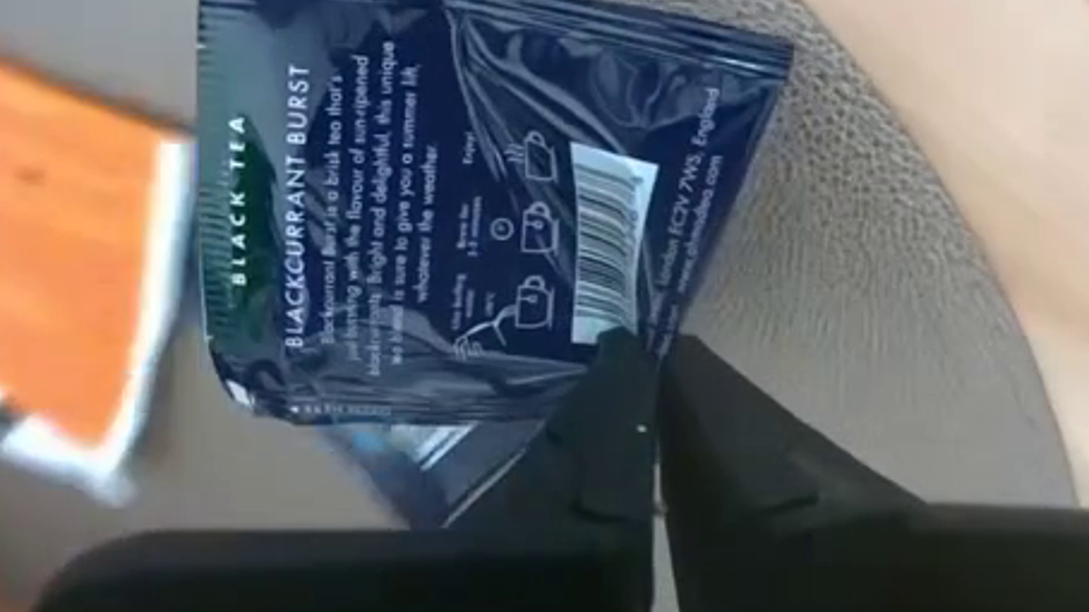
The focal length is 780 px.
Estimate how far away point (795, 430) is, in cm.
7.5
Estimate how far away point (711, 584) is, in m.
0.07
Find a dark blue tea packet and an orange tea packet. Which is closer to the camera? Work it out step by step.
Dark blue tea packet: at (478, 135), depth ~ 10.6 cm
Orange tea packet: at (15, 325), depth ~ 15.7 cm
Depths: 10.6 < 15.7
Closer to the camera: dark blue tea packet
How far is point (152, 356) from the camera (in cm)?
15.1
